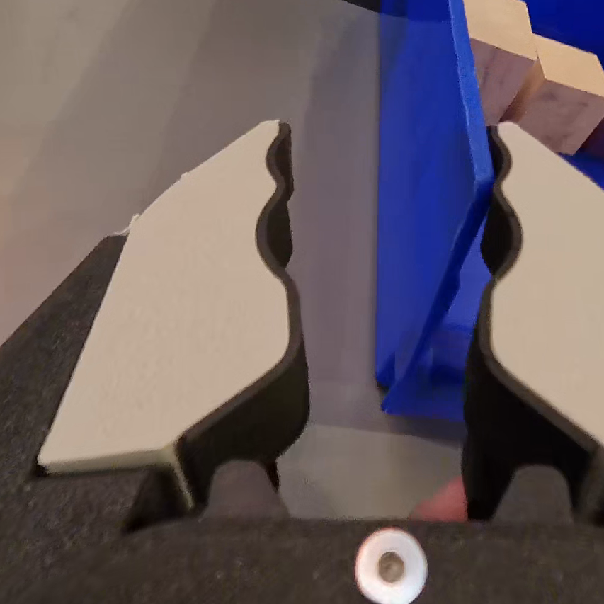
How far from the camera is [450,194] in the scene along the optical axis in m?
0.12

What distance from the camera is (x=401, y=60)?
0.20 m

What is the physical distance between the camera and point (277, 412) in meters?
0.08

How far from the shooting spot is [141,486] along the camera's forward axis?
6.8 cm

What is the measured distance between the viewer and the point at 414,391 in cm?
15.2

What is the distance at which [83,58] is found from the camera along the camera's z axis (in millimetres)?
230

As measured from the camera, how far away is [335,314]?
0.657 feet

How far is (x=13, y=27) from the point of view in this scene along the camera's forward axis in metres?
0.23
